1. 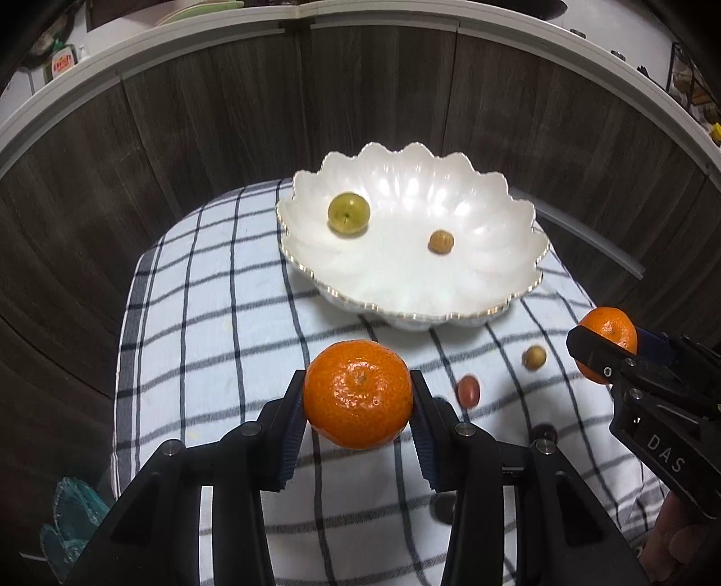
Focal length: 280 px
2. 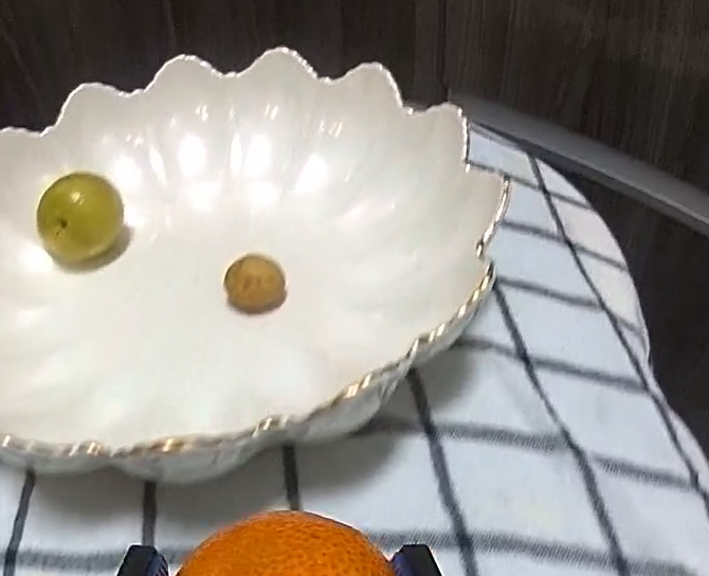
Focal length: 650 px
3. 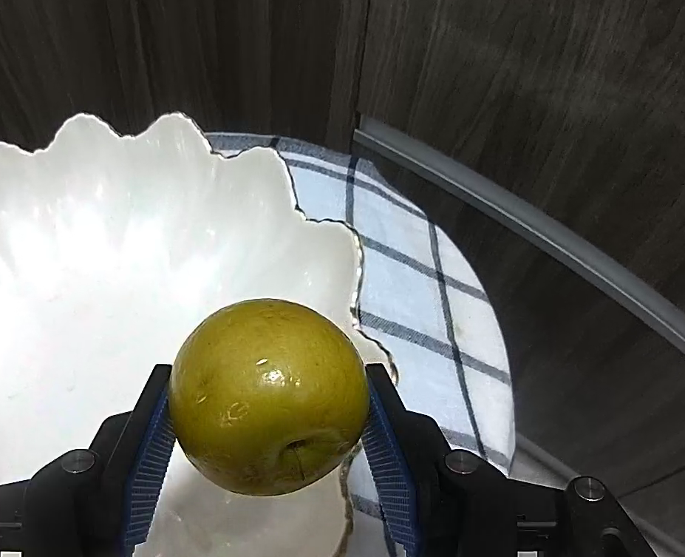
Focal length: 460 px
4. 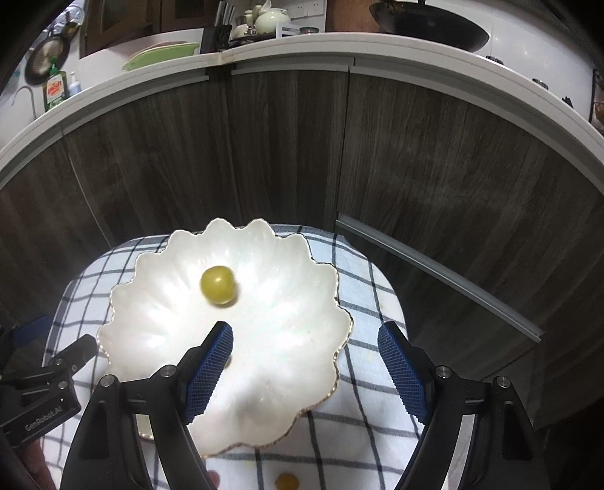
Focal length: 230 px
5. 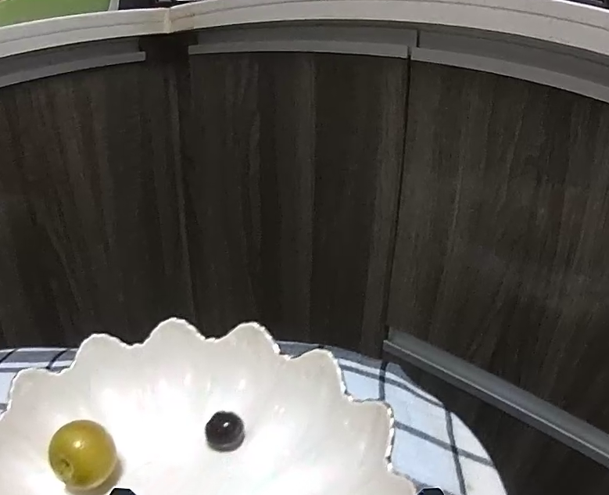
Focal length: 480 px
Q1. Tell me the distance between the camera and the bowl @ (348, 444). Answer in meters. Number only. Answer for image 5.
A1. 0.280

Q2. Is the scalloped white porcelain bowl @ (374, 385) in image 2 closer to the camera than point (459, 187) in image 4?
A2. yes

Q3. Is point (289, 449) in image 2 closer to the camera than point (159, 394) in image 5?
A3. yes

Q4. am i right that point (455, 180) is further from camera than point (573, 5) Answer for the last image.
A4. yes

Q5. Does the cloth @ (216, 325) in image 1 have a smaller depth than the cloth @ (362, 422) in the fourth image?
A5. no

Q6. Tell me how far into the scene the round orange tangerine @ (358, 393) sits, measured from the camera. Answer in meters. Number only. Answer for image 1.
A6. 0.088

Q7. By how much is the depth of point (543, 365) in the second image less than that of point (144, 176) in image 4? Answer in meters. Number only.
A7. 0.167

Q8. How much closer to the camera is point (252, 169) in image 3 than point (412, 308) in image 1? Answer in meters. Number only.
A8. 0.036

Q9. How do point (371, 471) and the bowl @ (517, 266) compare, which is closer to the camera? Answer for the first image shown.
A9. point (371, 471)

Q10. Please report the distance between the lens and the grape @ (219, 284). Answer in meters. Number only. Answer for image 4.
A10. 0.264

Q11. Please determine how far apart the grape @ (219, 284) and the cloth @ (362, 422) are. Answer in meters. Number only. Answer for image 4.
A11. 0.222

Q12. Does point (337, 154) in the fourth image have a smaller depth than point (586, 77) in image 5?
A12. no

